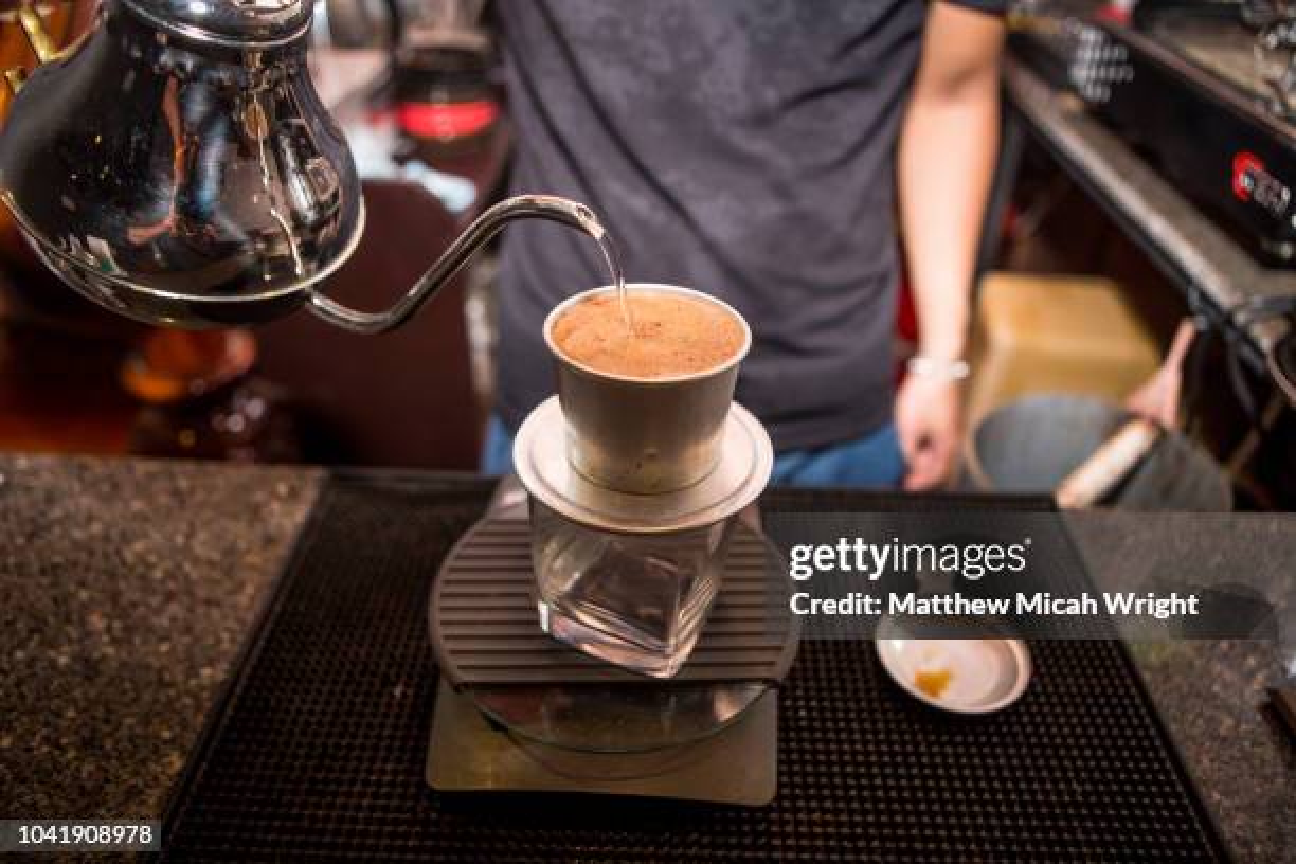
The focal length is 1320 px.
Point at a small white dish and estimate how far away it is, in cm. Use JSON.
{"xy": [956, 668], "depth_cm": 58.8}
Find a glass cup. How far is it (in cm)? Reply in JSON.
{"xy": [627, 589], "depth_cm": 51.6}
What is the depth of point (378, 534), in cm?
66.2
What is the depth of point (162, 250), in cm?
42.6
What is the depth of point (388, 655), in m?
0.593
